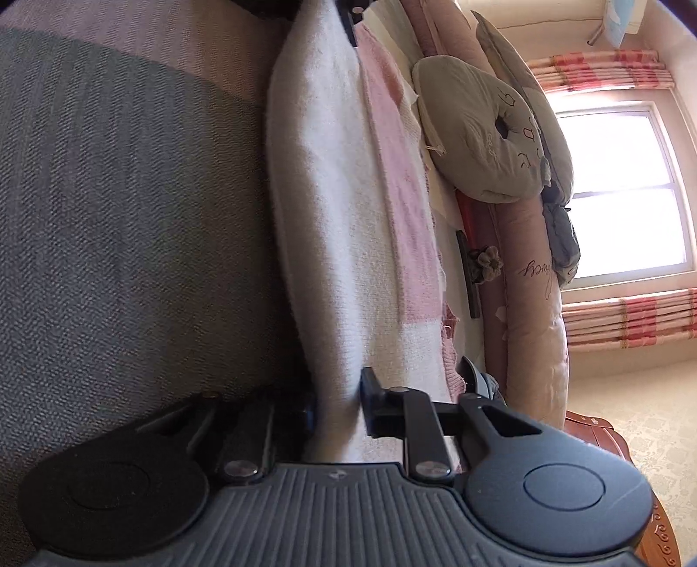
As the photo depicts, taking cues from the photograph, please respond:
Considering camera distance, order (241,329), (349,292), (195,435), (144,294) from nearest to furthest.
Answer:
1. (195,435)
2. (144,294)
3. (241,329)
4. (349,292)

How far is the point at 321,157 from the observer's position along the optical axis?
14.2cm

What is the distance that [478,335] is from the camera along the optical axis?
60.5 cm

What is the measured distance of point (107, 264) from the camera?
7.7 centimetres

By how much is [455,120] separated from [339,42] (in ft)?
1.18

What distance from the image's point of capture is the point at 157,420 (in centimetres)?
7.4

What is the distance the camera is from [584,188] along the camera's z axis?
1.89m

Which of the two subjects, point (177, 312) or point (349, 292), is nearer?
point (177, 312)

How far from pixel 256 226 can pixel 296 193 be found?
0.071ft

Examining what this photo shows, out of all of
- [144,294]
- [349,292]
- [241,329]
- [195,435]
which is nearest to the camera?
[195,435]

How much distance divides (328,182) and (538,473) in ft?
0.45

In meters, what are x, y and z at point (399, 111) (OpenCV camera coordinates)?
(0.068, -0.206, 0.307)

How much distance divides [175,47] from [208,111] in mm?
38

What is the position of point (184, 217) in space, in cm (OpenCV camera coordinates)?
(-5.3, -2.9, 10.2)

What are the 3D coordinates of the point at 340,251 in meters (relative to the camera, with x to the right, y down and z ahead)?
(0.001, -0.021, 0.142)

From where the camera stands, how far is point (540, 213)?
2.032ft

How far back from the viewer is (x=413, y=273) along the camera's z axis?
8.87 inches

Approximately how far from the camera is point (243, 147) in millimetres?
129

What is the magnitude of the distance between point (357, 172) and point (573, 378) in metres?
2.57

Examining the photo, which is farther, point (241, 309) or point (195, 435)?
point (241, 309)

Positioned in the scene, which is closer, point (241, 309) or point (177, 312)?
point (177, 312)

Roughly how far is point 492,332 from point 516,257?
0.597ft

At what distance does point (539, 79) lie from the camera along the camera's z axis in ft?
5.61
